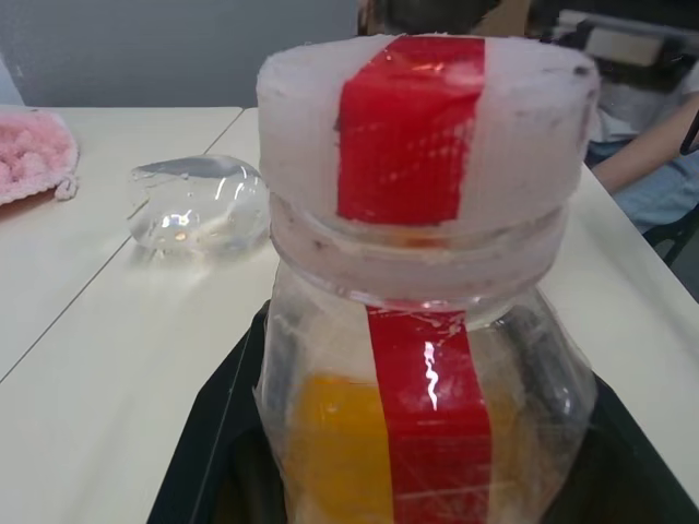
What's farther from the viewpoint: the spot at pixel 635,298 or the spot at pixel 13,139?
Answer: spot at pixel 13,139
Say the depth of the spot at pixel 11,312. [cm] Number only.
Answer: 27.7
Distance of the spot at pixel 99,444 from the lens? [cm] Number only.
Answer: 20.2
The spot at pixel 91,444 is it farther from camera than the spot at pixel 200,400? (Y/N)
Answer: Y
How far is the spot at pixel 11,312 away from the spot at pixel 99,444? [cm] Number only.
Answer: 13.8
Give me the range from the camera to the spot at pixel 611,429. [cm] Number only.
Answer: 6.3
